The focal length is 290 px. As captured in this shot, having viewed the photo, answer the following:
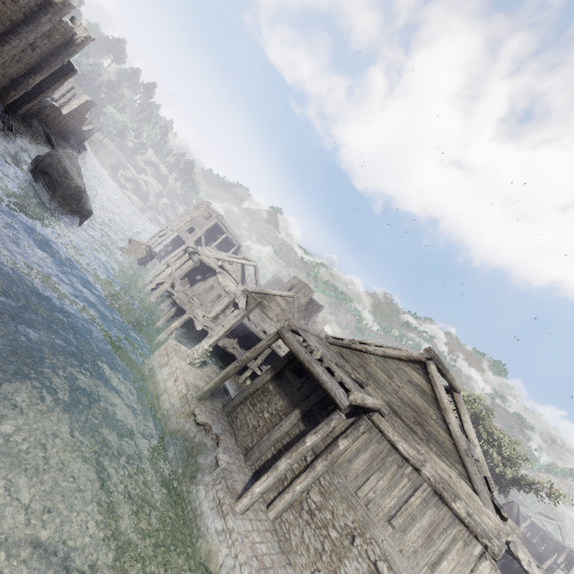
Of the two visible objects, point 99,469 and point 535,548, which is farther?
point 535,548

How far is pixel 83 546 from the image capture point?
6.13 metres

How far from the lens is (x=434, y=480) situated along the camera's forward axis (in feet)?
30.0

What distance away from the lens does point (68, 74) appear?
26.9 m

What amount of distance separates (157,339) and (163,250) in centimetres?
2833

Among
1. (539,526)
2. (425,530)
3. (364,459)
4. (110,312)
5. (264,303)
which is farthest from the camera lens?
(539,526)

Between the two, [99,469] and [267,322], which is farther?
[267,322]

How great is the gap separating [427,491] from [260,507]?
228 inches

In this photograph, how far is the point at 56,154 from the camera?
2081cm

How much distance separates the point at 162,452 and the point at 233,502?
9.78 feet

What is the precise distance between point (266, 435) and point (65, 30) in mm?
31365

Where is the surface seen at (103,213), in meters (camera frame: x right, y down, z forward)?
(-21.81, -8.80, 34.12)

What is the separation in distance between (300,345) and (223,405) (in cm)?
567

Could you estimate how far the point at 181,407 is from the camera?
11805 mm

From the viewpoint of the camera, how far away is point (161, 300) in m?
24.5

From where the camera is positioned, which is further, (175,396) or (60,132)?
(60,132)

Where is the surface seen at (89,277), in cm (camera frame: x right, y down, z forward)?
(-1163, -55, 1688)

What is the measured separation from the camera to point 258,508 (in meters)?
10.3

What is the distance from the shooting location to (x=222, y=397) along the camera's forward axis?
49.2 feet

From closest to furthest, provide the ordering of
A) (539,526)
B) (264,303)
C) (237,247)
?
(264,303)
(237,247)
(539,526)

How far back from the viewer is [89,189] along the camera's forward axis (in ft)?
121

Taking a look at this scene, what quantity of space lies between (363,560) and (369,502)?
4.89ft

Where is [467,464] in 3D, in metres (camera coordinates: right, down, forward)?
(5.72, 5.60, 9.08)
